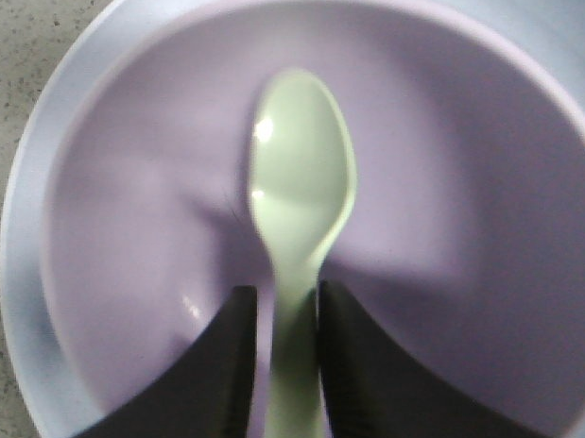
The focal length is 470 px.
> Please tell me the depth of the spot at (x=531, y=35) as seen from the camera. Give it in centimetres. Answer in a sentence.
From the lens, the spot at (x=531, y=35) is about 12.2 centimetres away.
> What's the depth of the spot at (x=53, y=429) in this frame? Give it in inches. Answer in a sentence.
Seen from the camera, the spot at (x=53, y=429) lies at a depth of 6.1 inches.
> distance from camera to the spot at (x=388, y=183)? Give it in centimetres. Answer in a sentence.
The camera sees the spot at (x=388, y=183) at a depth of 16.0 centimetres.
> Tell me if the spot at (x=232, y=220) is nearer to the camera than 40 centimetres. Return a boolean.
true
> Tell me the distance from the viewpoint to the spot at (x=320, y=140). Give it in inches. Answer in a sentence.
The spot at (x=320, y=140) lies at roughly 5.0 inches from the camera.
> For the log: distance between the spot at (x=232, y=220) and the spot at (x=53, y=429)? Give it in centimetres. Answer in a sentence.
A string stretched from the spot at (x=232, y=220) to the spot at (x=53, y=429) would measure 8.9 centimetres.
